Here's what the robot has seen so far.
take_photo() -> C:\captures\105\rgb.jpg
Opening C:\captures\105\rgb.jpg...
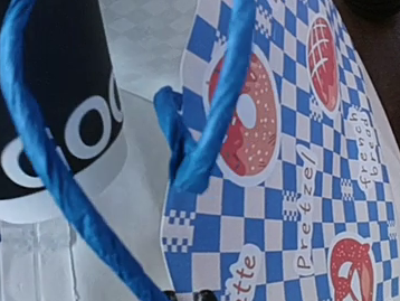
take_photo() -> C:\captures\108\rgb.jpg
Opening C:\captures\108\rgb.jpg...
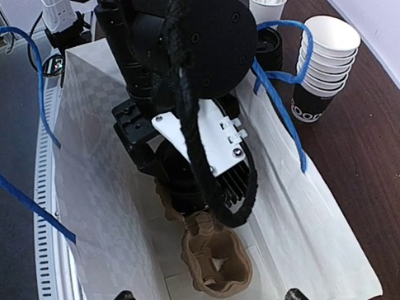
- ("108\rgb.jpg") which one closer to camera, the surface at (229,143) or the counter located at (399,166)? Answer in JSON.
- {"value": "surface at (229,143)"}
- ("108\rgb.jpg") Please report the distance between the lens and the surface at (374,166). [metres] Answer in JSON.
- {"value_m": 0.458}
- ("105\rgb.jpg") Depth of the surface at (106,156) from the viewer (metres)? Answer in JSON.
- {"value_m": 0.123}
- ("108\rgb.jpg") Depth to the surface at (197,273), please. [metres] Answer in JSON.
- {"value_m": 0.345}
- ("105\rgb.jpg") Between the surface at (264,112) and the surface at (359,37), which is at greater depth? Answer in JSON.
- {"value": "surface at (359,37)"}
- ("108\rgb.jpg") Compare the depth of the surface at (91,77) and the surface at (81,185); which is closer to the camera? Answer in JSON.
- {"value": "surface at (81,185)"}
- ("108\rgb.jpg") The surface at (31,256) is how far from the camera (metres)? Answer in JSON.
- {"value_m": 0.403}
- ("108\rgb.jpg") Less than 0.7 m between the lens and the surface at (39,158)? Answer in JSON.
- {"value": true}
